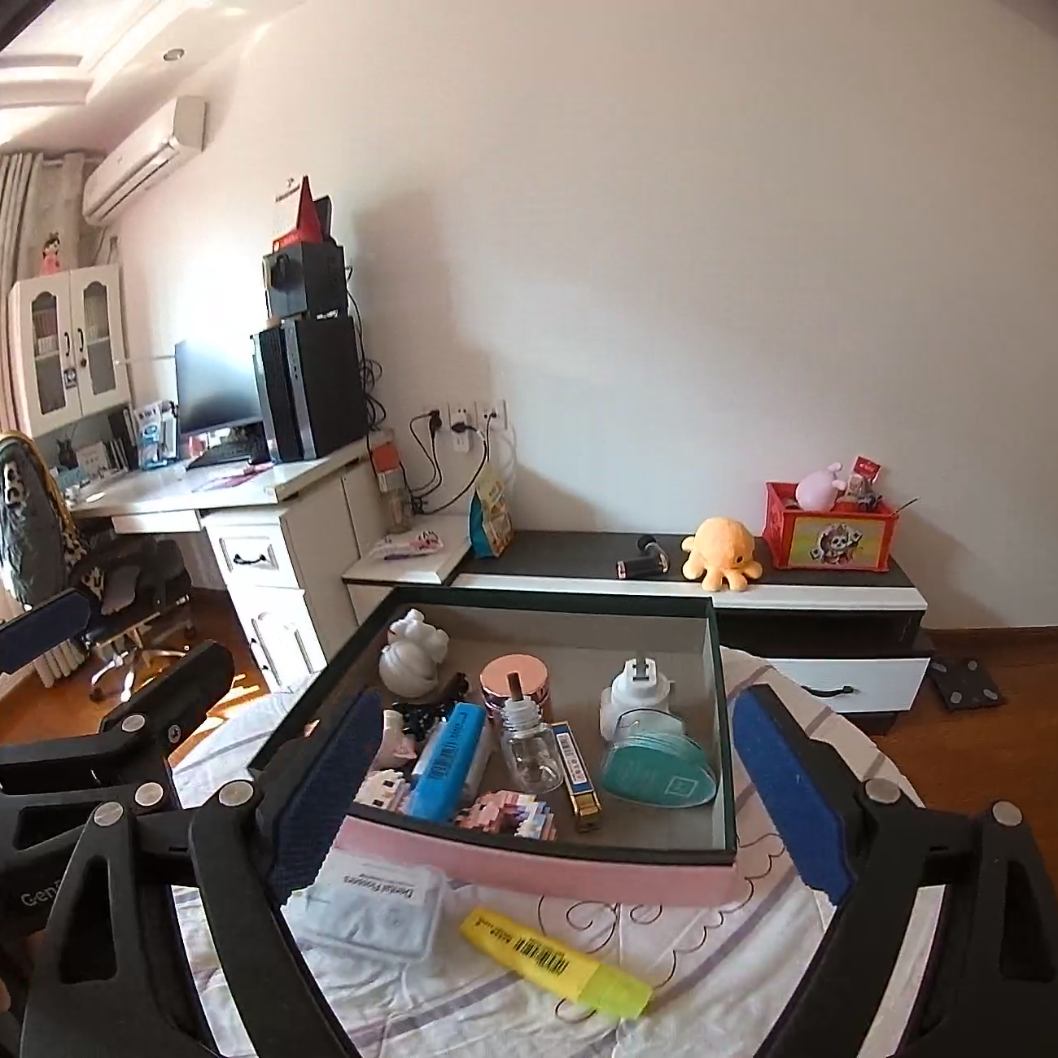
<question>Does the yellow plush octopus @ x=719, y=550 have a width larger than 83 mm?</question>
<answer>Yep.</answer>
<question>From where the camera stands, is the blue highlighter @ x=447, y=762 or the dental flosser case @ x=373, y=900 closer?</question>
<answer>The dental flosser case.</answer>
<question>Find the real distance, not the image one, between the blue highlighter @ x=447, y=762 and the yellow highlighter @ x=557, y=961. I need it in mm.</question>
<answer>Approximately 131 mm.</answer>
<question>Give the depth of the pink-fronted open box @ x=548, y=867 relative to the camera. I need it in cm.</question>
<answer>Approximately 20.6 cm.</answer>
